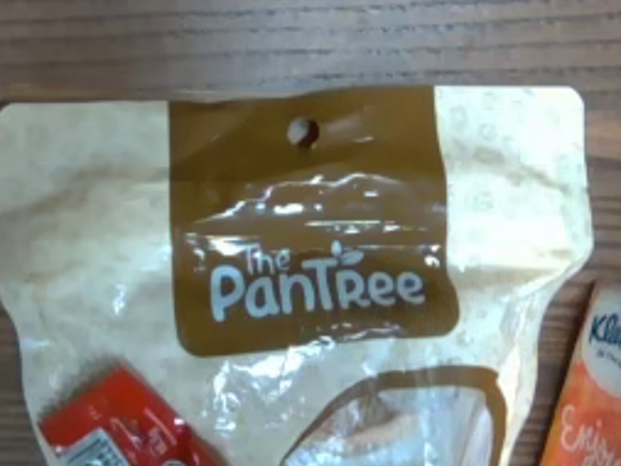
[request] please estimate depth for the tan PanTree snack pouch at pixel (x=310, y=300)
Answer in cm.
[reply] 19.5
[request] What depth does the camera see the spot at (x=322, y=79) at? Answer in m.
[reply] 0.210
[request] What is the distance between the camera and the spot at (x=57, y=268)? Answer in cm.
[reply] 19.1
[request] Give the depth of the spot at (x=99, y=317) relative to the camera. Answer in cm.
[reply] 19.2
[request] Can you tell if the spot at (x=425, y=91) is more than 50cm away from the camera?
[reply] No
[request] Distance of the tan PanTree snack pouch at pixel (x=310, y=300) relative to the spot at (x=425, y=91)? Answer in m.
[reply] 0.063
